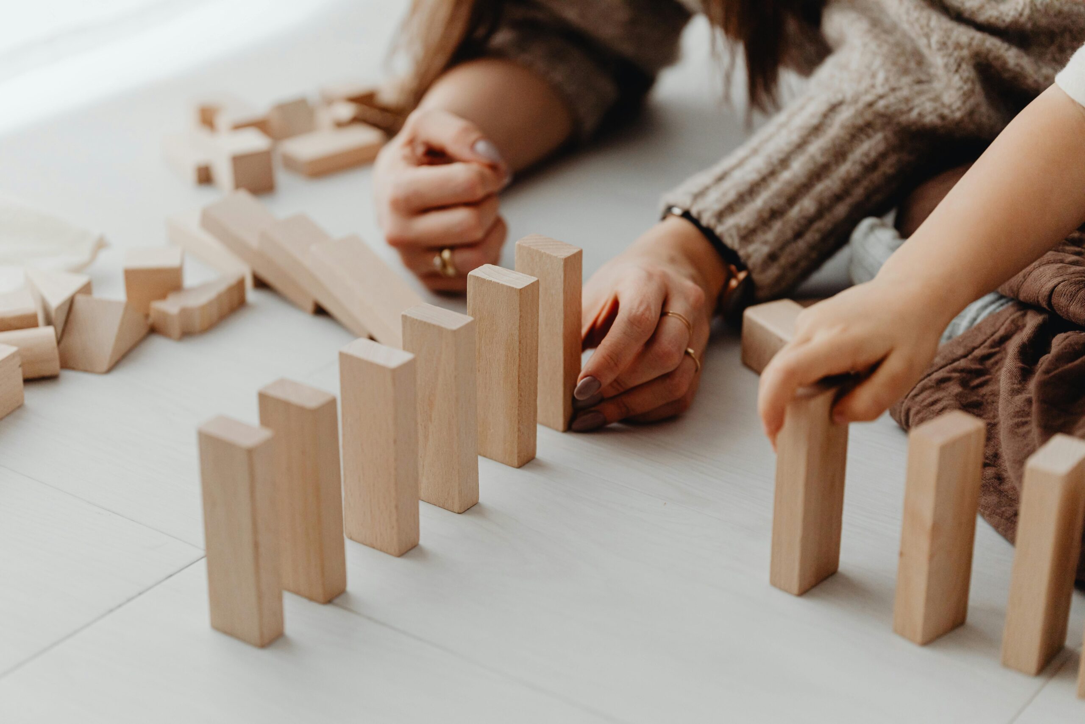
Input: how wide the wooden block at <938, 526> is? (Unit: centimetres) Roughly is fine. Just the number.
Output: 2
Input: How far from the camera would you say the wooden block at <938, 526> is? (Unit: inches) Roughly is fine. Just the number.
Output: 21
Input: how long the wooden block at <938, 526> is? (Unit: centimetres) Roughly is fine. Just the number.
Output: 8
